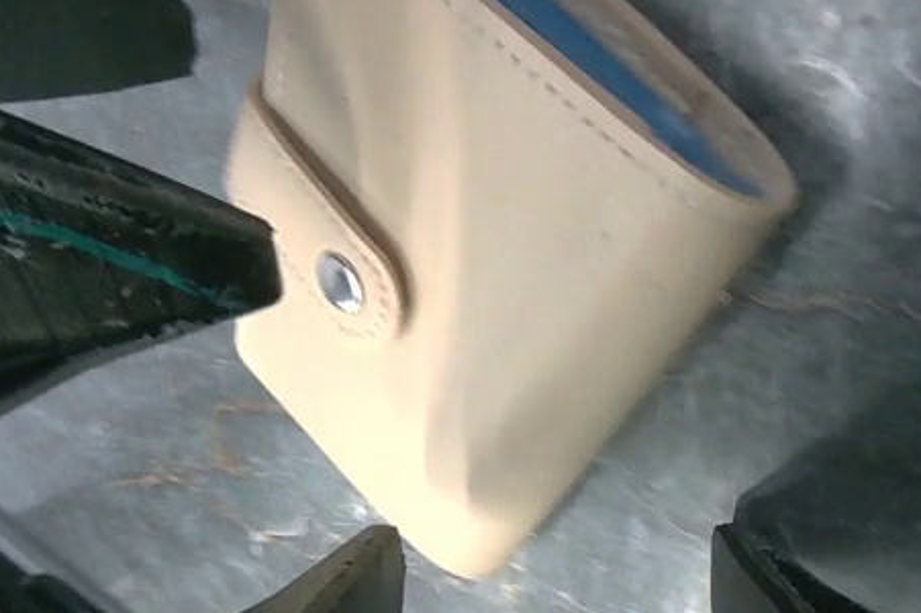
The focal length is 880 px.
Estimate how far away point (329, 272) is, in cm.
14.4
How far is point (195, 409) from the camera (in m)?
0.248
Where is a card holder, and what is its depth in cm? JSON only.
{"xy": [517, 191], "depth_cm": 11.7}
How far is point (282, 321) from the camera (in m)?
0.164
